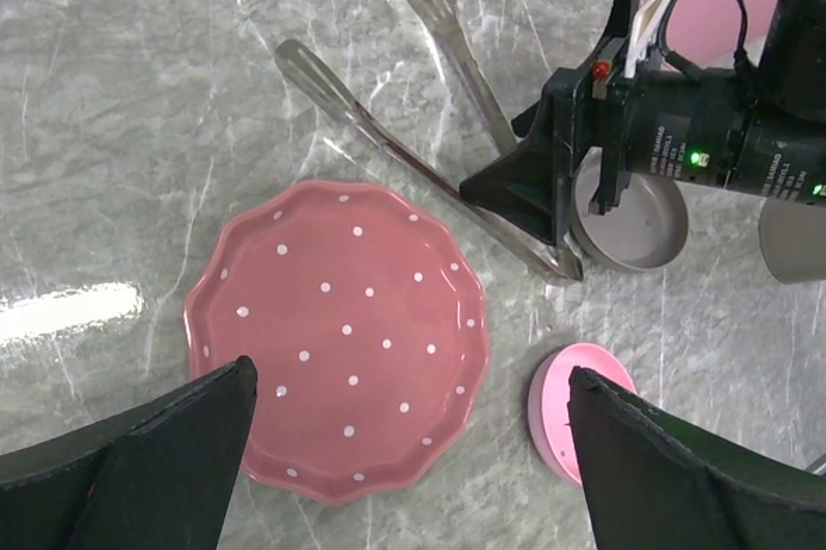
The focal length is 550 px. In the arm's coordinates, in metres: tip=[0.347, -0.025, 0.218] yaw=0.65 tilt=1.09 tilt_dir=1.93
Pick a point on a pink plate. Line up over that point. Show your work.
Pink plate: pixel (345, 290)
Going straight down, the gripper lands at: (256, 377)
Gap right in the image ≈ 0.050 m
Gap up in the image ≈ 0.055 m
Image right, in the arm's axes = (cos(yaw), sin(yaw)) = (cos(0.65), sin(0.65)) = (0.796, 0.605)
Image up, in the arm's axes = (-sin(yaw), cos(yaw)) = (-0.605, 0.796)
Move = gap right × image right + gap up × image up = 0.050 × (0.796, 0.605) + 0.055 × (-0.605, 0.796) = (0.007, 0.074) m
New position = tip + move = (0.347, -0.025) + (0.007, 0.074) = (0.354, 0.049) m
Distance to move = √(0.007² + 0.074²) = 0.074 m
Already lined up (within 0.02 m)? 0.074 ≥ 0.02, so no
